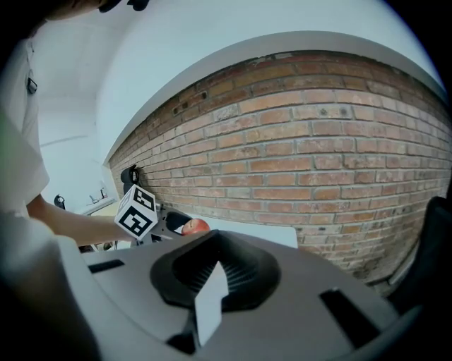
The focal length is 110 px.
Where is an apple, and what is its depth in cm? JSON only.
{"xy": [196, 226], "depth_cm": 25.2}
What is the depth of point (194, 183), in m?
0.566
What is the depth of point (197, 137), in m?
0.476
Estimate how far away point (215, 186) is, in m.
0.513
